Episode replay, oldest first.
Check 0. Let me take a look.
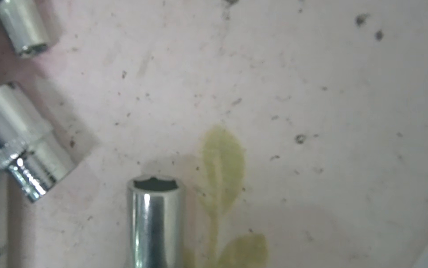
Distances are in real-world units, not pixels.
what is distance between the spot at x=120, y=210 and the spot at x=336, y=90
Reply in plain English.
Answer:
Looks like 3 in.
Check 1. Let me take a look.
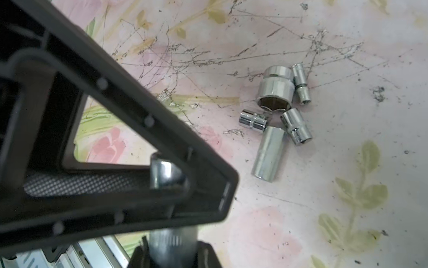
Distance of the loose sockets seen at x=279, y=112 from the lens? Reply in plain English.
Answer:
Approximately 11 in.
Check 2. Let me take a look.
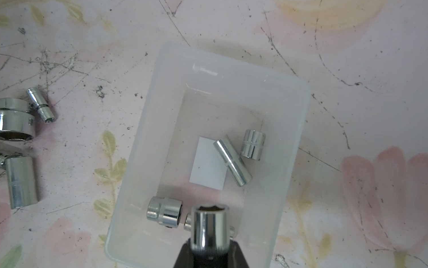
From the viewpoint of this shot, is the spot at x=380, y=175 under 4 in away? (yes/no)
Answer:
no
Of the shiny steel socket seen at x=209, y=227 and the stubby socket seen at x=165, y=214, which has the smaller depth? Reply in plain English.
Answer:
The shiny steel socket sits closer.
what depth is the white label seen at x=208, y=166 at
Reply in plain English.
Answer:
It's 8 in away.
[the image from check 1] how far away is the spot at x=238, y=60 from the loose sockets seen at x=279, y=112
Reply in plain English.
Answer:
About 3 in apart.
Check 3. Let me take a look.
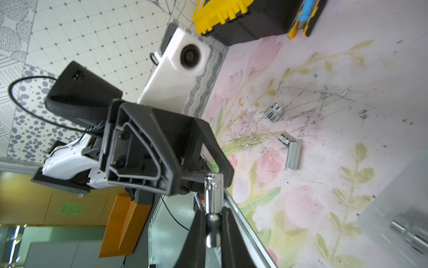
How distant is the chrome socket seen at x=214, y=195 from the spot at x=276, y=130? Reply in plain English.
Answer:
About 12 in, straight-line.
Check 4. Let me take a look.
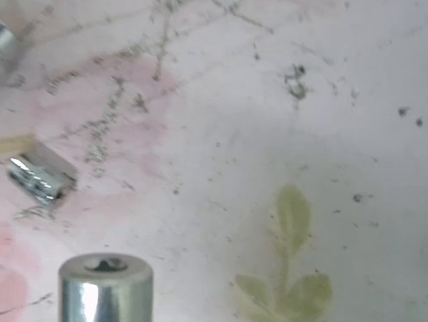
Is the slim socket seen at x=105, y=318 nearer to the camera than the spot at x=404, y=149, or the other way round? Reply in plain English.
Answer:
The slim socket seen at x=105, y=318, I think.
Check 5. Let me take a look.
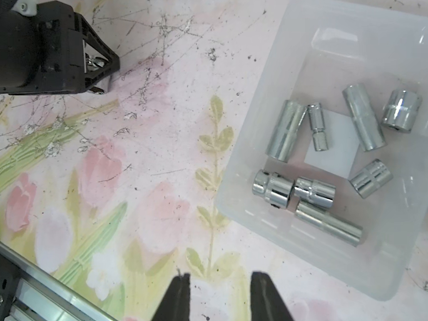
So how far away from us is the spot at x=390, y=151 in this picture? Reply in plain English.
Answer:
About 8 in from the camera.
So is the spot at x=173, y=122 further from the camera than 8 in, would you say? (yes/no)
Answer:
yes
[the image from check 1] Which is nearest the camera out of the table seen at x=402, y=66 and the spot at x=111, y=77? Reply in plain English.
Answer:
It's the spot at x=111, y=77.
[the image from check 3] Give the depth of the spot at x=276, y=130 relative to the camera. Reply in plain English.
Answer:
I'd estimate 13 in.
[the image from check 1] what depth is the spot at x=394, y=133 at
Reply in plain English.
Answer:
I'd estimate 9 in.
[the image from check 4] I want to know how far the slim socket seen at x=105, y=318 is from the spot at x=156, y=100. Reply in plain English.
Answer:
Just about 5 in.
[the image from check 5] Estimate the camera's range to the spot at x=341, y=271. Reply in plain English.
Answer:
Somewhere near 9 in.
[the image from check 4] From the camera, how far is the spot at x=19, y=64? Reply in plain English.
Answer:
It's 8 in away.
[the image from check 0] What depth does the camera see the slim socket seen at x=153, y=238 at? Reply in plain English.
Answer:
Around 3 in.
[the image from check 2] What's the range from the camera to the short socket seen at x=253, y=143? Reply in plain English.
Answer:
Looks like 7 in.
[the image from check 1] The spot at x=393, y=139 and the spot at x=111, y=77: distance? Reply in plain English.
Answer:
Best guess: 10 in.
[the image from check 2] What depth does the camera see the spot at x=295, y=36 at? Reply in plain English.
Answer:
I'd estimate 9 in.
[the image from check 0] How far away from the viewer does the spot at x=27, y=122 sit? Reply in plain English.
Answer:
Maybe 3 in.
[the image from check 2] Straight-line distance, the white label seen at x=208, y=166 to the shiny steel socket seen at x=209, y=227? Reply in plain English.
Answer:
~5 in
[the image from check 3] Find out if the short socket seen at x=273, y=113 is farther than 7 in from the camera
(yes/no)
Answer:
yes
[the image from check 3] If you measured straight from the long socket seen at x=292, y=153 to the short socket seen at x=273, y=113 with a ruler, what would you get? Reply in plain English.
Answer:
roughly 4 in
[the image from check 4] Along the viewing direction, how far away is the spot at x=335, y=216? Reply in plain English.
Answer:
The spot at x=335, y=216 sits about 7 in away.
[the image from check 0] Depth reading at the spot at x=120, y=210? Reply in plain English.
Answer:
About 4 in from the camera.
